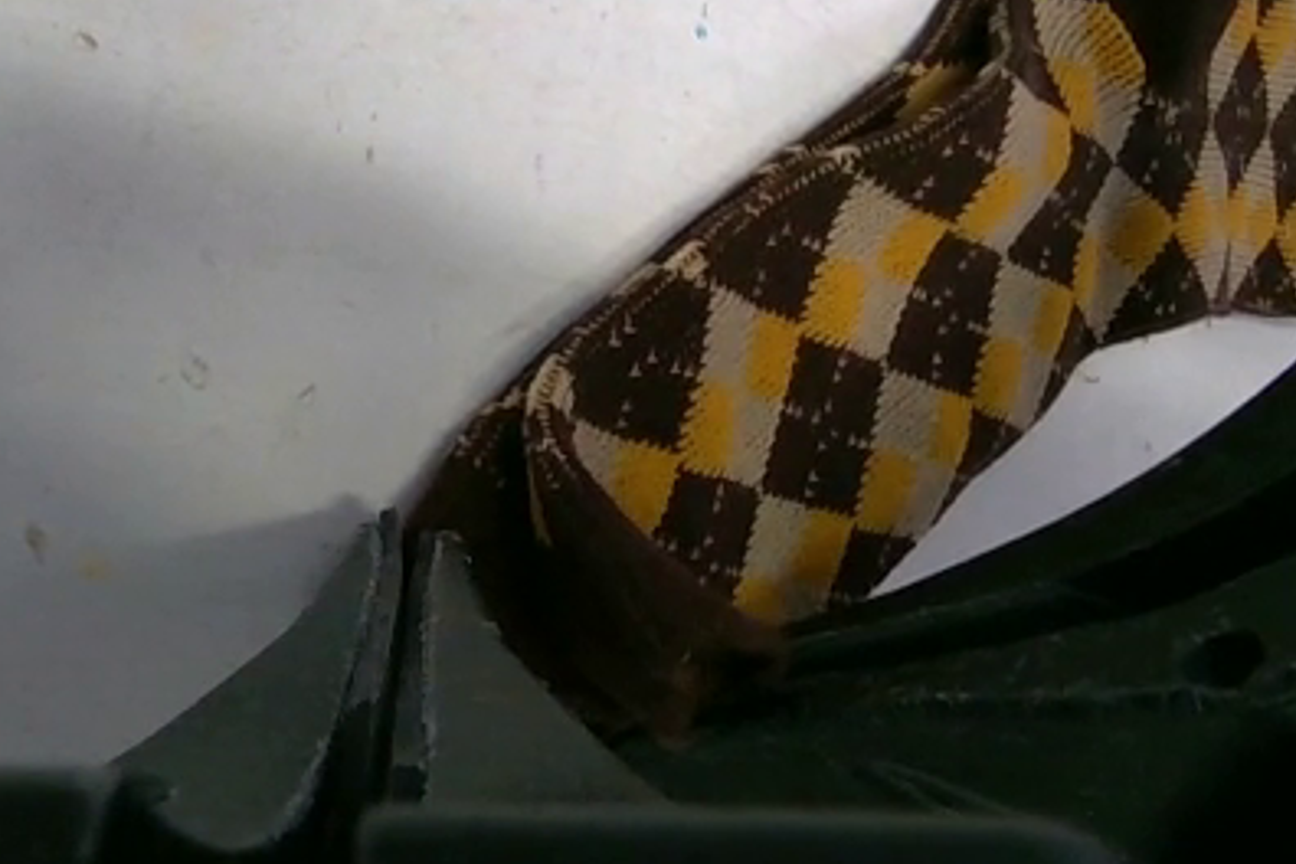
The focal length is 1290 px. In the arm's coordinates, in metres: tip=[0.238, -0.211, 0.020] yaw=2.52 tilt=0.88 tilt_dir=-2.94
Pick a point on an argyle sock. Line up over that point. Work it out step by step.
Argyle sock: at (1166, 109)
Where the gripper would land: (357, 525)
Gap right in the picture ≈ 0.155 m
Gap up in the picture ≈ 0.047 m
Picture right, in the arm's axes = (cos(yaw), sin(yaw)) = (cos(2.52), sin(2.52)) = (-0.813, 0.582)
Picture up, in the arm's axes = (-sin(yaw), cos(yaw)) = (-0.582, -0.813)
Move = gap right · picture right + gap up · picture up = 0.155 · (-0.813, 0.582) + 0.047 · (-0.582, -0.813) = (-0.153, 0.052) m
New position = tip + move = (0.238, -0.211) + (-0.153, 0.052) = (0.085, -0.159) m
Length of the move = √((-0.153)² + 0.052²) = 0.162 m
Already lined up (within 0.02 m)? 0.162 ≥ 0.02, so no
